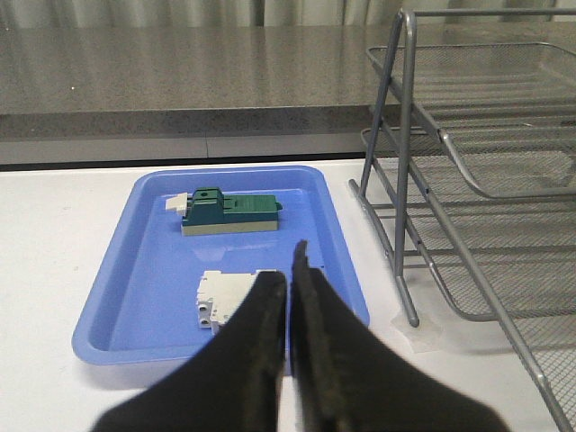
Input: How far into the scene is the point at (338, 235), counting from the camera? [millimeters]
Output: 508 mm, roughly.
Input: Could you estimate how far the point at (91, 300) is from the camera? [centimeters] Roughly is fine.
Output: Looks like 42 cm.
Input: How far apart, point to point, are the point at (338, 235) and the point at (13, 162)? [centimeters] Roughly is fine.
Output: roughly 53 cm
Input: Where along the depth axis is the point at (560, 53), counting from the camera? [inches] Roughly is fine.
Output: The depth is 23 in.
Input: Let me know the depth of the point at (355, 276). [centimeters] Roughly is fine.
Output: Approximately 45 cm.
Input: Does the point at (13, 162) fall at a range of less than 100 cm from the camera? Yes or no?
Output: Yes
